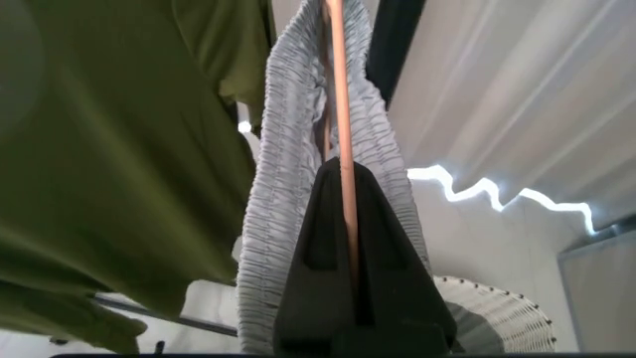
Along the viewing direction, how far away is pixel <495, 186>? Reply in plain English.
Answer:
Pixel <495, 186> has a depth from the camera of 130.0 cm.
Pixel <86, 127> — depth? Reply in plain English.
Answer:
Pixel <86, 127> appears at a camera distance of 28.6 cm.
Estimate, in the real 3D scene, the distance from pixel <495, 186> to pixel <445, 133>. Reply in plain English.
Answer:
The real-world distance between pixel <495, 186> and pixel <445, 133> is approximately 35.9 cm.
Let me know the depth of pixel <445, 133>. Reply in plain English.
Answer:
From the look of it, pixel <445, 133> is 115.3 cm from the camera.
Calculate the distance from pixel <586, 191> to pixel <21, 186>. Reply in plain English.
Answer:
Taking depth into account, pixel <586, 191> and pixel <21, 186> are 160.7 cm apart.
So which is further, pixel <464, 249> or pixel <532, 339>? Reply in plain English.
Answer:
Between pixel <464, 249> and pixel <532, 339>, the one lying at greater depth is pixel <464, 249>.
